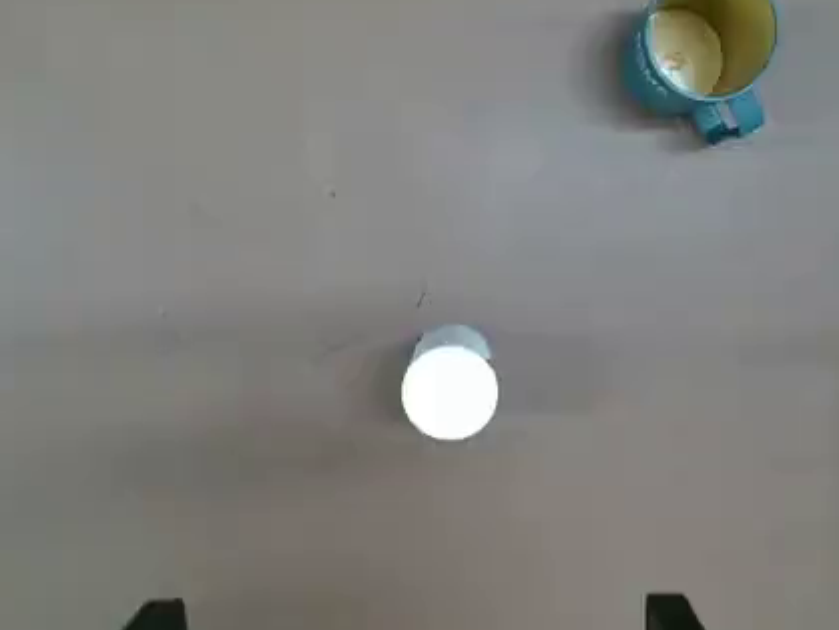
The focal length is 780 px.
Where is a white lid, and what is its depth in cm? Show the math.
Location: (452, 384)
Opposite edges: (402, 393), (496, 393)
Apparent size = 496 - 402 = 94 px
Physical size ~ 5.6 cm
Depth = focal length * physical size / apparent size = 780 * 5.6 / 94 = 46.5 cm
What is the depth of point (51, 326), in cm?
57.7
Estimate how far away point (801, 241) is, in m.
0.57
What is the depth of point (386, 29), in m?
0.55
